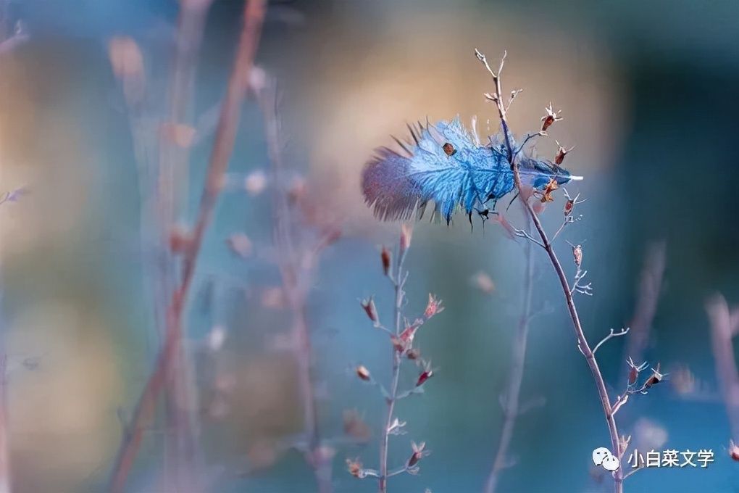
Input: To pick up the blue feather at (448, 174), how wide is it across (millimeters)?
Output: 24mm.
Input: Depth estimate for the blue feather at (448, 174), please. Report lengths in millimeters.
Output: 158mm.
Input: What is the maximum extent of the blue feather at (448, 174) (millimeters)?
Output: 52mm.
